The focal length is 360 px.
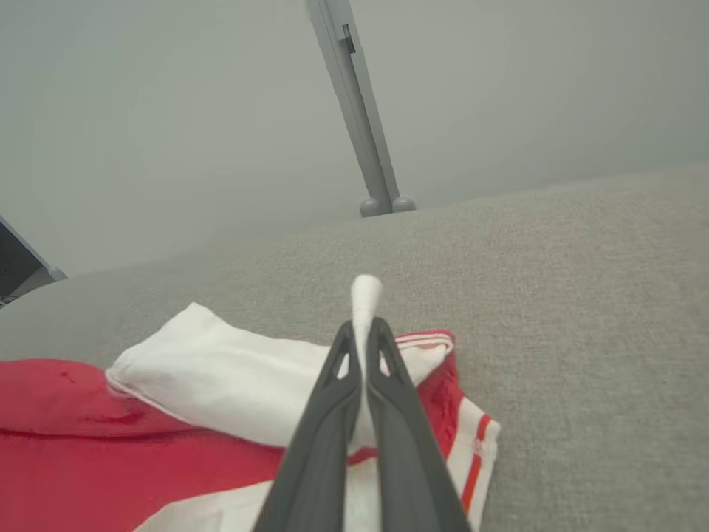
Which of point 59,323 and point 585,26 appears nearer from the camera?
point 59,323

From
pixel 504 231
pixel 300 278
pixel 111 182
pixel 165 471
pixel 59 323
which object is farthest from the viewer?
pixel 111 182

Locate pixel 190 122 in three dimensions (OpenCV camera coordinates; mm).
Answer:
(-303, -264, 687)

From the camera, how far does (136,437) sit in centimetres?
18.5

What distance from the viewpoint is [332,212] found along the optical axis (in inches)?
29.03

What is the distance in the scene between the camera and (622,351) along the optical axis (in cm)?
15.5

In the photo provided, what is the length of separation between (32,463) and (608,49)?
695mm

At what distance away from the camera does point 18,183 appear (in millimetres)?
883

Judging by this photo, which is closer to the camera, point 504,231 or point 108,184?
point 504,231

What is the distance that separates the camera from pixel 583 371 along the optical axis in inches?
6.01

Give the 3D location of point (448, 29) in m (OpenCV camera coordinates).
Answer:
(0.124, -0.312, 0.498)

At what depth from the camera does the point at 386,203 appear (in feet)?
2.302

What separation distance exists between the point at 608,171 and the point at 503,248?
43.8cm

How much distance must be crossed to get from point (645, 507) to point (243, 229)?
80.3 cm

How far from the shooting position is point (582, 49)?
0.473m

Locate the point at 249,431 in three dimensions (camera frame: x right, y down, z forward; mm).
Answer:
(-41, 64, 136)

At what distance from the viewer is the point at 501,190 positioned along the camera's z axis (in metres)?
0.610

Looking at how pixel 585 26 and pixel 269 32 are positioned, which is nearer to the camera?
pixel 585 26

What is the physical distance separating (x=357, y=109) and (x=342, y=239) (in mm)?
359

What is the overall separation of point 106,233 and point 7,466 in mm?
862

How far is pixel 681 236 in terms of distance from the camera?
0.671ft

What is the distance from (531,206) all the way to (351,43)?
1.317 ft

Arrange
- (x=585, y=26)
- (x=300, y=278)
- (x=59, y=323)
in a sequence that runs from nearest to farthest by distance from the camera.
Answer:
(x=300, y=278) → (x=59, y=323) → (x=585, y=26)
